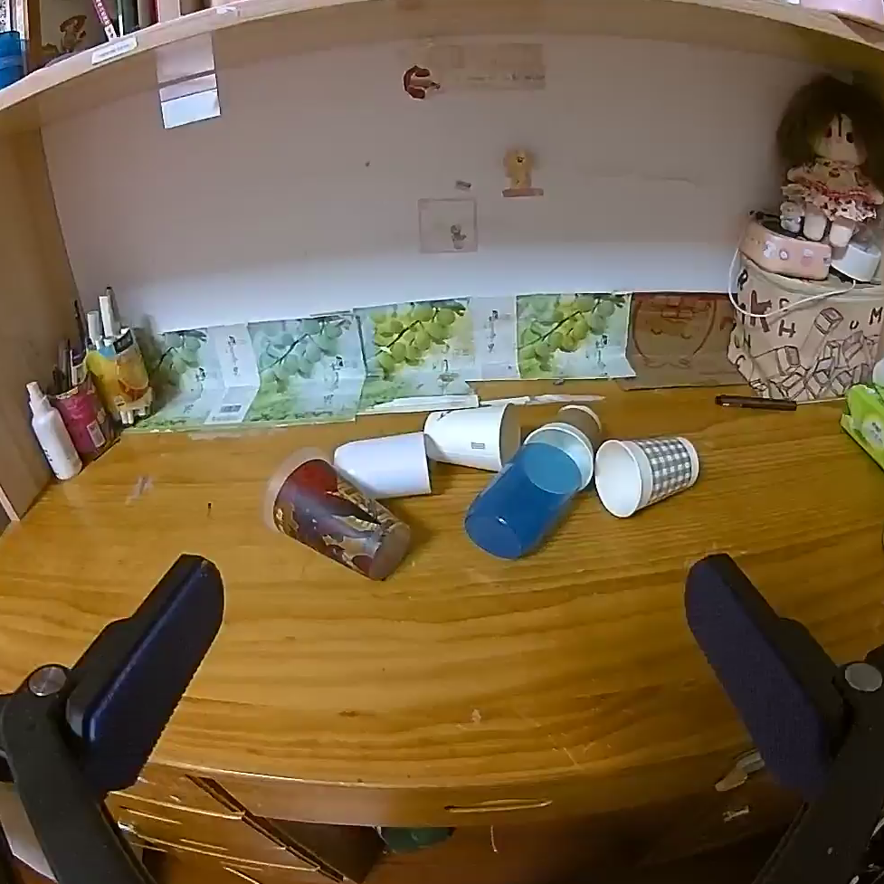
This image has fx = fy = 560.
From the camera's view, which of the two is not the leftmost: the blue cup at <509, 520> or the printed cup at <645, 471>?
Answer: the printed cup
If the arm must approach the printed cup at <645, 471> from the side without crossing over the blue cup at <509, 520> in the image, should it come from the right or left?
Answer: right
